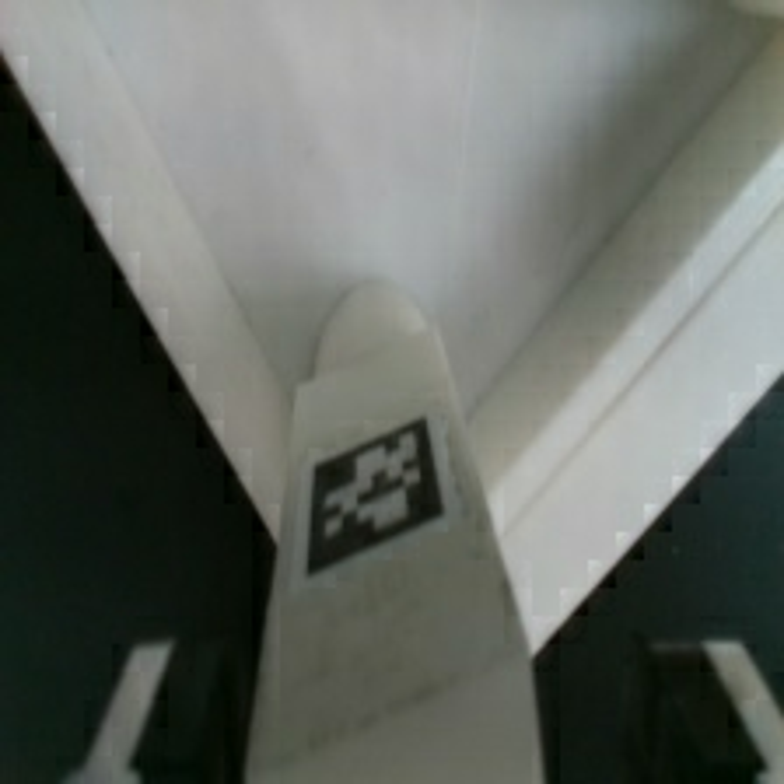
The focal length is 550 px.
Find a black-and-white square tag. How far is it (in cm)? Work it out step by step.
Position in the image: (372, 495)
Endpoints: (310, 521), (434, 466)
Size in the image = √((434 − 310)² + (521 − 466)²) = 136 px
Real size ≈ 2.0 cm
Distance from the camera = focal length × real size ÷ size in the image = 550 × 2.0 ÷ 136 = 8.1 cm
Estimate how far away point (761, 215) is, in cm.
11.9
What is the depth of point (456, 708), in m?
0.061
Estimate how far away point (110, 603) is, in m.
0.155
